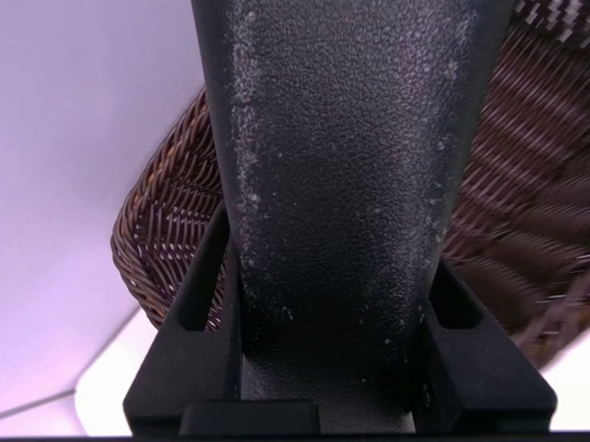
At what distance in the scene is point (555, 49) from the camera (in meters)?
0.234

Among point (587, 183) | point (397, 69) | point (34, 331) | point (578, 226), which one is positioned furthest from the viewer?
point (34, 331)

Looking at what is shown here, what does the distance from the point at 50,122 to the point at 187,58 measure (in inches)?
2.90

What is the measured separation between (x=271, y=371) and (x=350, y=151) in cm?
6.1

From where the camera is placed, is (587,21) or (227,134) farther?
(587,21)

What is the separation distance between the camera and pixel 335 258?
0.281ft

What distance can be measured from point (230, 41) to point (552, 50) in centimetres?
24.2

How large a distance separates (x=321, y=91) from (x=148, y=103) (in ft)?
0.540

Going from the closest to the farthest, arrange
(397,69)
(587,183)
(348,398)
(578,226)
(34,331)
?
(397,69) → (348,398) → (578,226) → (587,183) → (34,331)

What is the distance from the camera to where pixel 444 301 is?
0.106 metres

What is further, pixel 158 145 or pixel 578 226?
pixel 158 145

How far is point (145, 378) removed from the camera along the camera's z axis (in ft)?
0.250

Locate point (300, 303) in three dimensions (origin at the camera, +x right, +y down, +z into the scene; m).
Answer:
(0.001, 0.019, 0.092)

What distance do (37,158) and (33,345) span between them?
0.577 feet

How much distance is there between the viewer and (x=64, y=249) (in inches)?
9.53

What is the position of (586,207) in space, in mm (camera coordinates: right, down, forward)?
(133, -6, 184)

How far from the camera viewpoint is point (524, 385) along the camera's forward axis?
3.03 inches

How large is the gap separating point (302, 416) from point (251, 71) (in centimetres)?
6.1

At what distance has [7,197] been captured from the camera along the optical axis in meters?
0.196

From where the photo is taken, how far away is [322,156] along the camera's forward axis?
0.076 m

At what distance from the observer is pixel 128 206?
22.5 centimetres

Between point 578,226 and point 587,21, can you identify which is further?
point 587,21

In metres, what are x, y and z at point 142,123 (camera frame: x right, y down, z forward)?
(-0.083, -0.053, 0.212)
